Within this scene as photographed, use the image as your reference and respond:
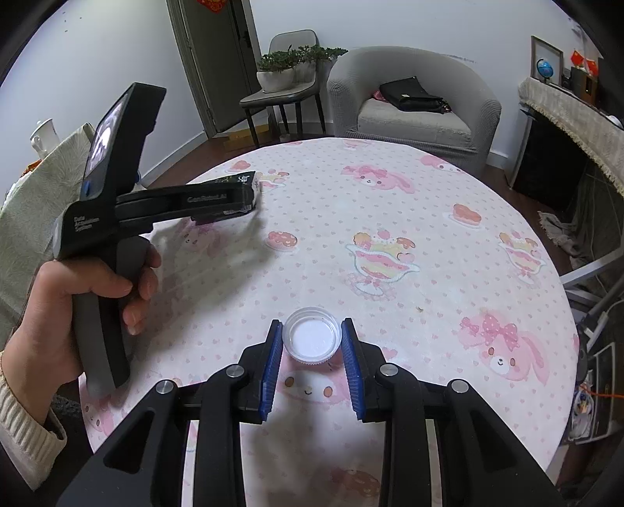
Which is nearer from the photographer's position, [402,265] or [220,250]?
[402,265]

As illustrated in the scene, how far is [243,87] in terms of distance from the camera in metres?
2.051

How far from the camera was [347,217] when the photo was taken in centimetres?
20.5

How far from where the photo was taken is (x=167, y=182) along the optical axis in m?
1.542

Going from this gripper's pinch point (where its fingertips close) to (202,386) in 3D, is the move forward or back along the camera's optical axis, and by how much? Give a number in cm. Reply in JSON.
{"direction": "back", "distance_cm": 6.3}

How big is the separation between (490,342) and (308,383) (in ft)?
0.390

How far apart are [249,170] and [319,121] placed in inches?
58.37

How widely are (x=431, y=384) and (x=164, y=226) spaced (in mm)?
293

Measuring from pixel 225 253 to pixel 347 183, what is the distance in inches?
5.57

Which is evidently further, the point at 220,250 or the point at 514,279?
the point at 220,250

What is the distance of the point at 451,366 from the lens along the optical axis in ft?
0.377

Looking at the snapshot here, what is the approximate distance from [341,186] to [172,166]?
7.044ft

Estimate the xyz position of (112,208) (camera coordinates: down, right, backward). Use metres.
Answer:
(-0.029, -0.105, -0.092)

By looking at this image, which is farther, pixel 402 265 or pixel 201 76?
pixel 201 76

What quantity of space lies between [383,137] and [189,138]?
190.6cm

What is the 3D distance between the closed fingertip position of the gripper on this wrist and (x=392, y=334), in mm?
49

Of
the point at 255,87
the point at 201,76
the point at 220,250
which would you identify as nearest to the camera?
the point at 220,250

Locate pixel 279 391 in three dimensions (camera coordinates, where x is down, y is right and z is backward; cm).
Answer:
(7.4, -1.8, -12.3)

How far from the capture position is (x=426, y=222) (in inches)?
7.47

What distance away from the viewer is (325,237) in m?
0.193

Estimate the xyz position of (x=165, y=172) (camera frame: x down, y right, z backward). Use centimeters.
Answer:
(-79.1, -127.5, -170.5)

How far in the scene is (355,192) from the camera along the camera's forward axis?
8.95 inches

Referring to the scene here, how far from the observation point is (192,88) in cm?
159.7

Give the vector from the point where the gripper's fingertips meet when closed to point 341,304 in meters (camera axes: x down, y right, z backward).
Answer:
(-0.010, 0.018, -0.025)

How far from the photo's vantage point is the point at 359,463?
90 mm

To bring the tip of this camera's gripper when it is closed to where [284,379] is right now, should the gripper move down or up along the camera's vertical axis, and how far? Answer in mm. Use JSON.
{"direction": "down", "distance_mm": 31}

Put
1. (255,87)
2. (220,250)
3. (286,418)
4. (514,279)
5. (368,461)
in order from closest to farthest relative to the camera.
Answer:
1. (368,461)
2. (286,418)
3. (514,279)
4. (220,250)
5. (255,87)
